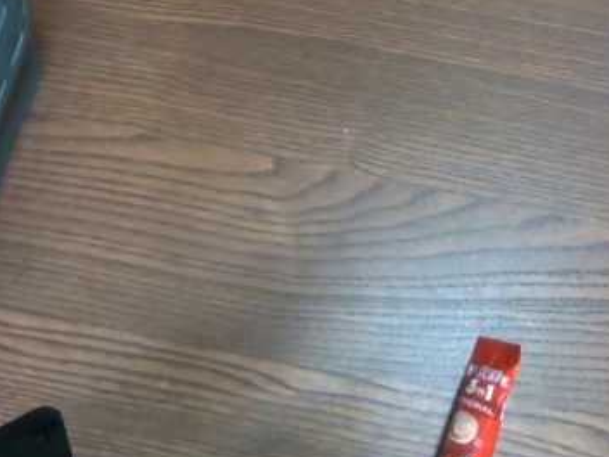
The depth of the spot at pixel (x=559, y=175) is 0.351 metres.
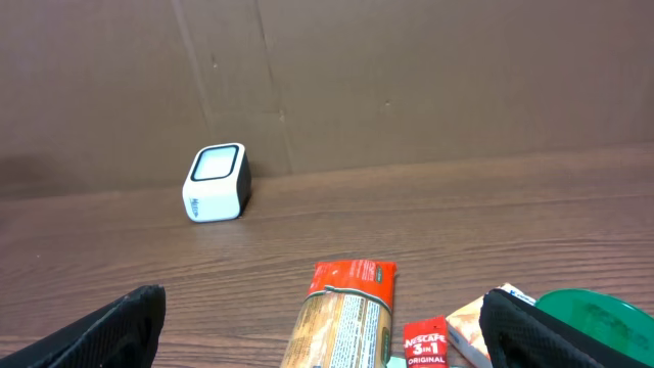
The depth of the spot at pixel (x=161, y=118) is 0.646 metres.
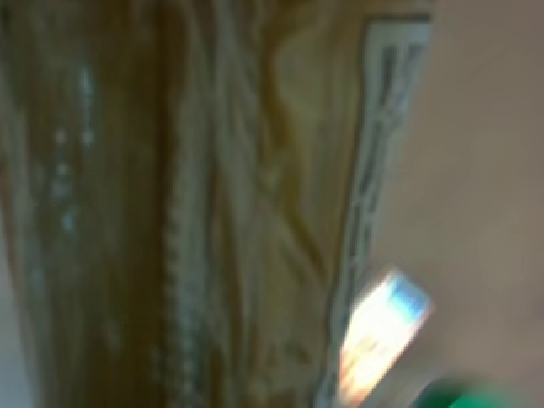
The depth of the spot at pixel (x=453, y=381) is 0.463 metres.
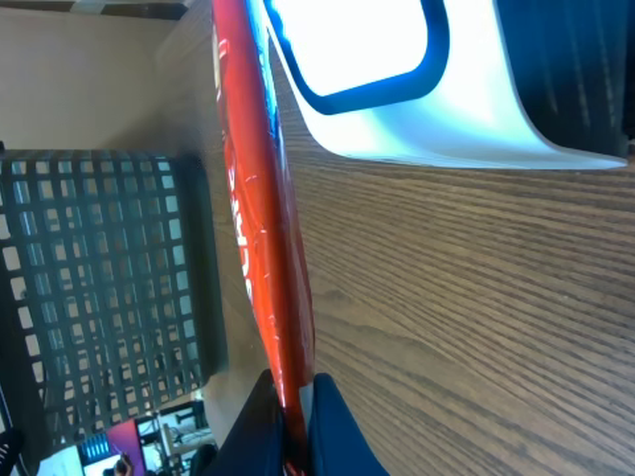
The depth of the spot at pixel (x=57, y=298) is 0.491 metres.
